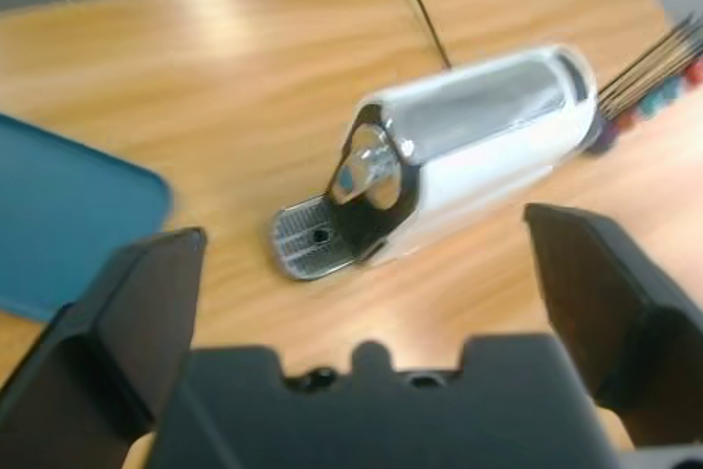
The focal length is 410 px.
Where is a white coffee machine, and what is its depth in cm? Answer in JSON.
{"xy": [478, 144], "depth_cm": 29.9}
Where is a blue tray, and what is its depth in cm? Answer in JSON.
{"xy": [17, 219], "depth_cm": 38.1}
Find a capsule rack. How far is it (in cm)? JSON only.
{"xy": [653, 80], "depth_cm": 55.2}
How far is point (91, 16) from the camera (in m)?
0.458
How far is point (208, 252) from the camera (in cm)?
43.0
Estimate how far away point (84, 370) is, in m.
0.076
